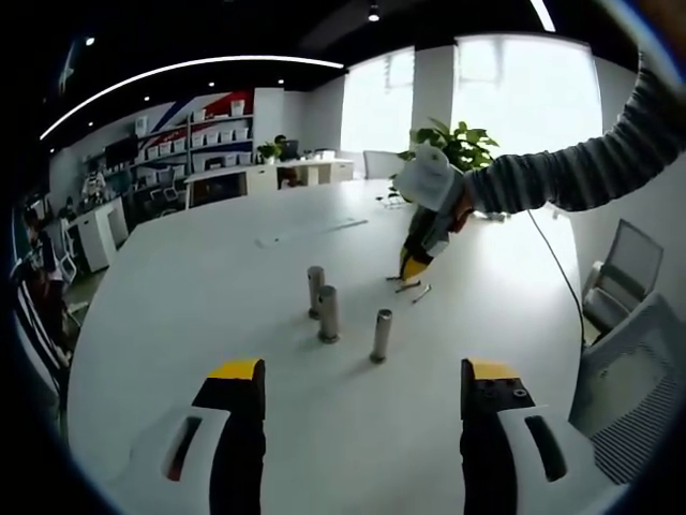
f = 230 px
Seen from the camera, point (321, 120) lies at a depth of 4486 millimeters.
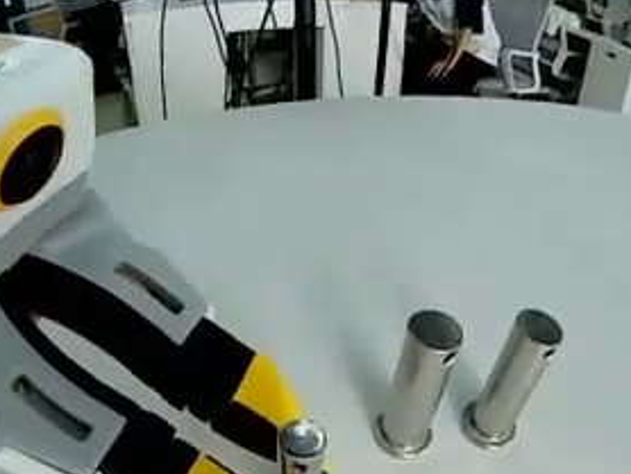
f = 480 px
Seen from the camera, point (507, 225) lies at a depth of 351 millimeters.
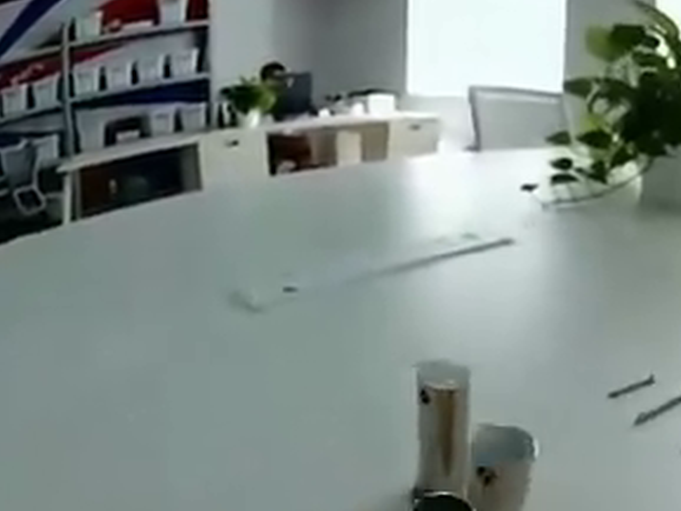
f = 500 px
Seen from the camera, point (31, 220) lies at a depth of 4002 millimeters.
